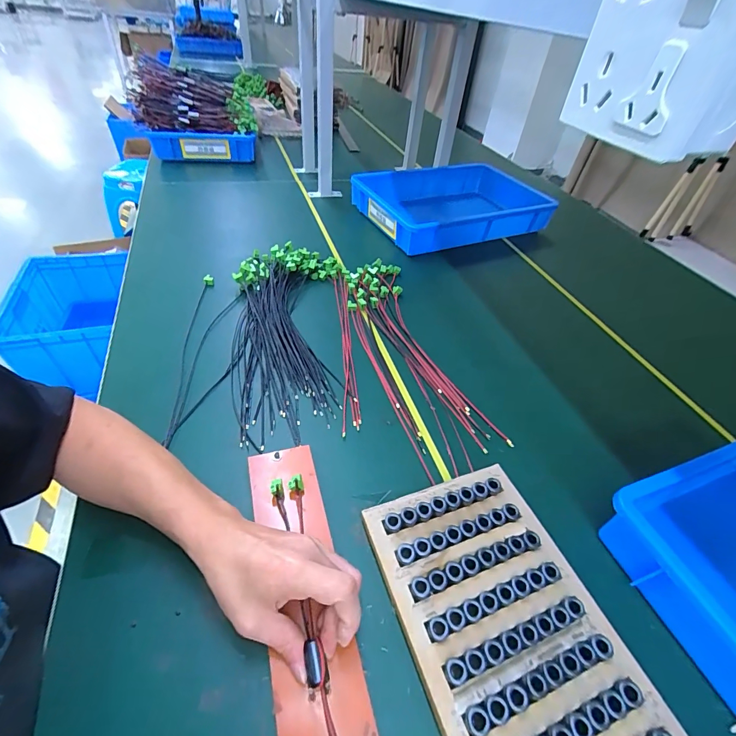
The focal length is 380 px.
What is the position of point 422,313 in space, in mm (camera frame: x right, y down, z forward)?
(102, -102, 703)

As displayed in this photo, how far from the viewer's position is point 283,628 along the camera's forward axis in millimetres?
300

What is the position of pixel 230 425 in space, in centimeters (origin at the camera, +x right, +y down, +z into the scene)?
(-17.2, 7.2, 47.2)

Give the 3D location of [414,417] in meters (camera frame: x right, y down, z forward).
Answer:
(0.063, 0.068, 0.512)

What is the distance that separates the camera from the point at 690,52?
180 millimetres

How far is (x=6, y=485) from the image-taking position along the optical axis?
1.064 feet

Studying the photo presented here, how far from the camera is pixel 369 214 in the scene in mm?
886

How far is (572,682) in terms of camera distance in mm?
306

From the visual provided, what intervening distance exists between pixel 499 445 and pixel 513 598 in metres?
0.19

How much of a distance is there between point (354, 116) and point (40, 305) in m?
1.30

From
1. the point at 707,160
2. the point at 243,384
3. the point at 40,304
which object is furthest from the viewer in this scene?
the point at 707,160

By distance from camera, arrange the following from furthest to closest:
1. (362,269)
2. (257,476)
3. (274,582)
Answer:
(362,269)
(257,476)
(274,582)

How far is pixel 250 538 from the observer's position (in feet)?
1.04

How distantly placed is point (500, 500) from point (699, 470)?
0.685 ft

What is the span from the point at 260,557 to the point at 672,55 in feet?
1.31

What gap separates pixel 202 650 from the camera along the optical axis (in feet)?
1.05

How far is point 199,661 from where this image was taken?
0.31 m

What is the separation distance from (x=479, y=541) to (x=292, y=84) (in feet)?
4.71

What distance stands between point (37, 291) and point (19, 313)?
79 mm

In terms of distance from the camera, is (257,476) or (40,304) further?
(40,304)

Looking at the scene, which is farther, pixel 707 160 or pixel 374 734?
pixel 707 160

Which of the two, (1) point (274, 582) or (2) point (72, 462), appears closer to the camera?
(1) point (274, 582)

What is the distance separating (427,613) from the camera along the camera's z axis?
330 millimetres
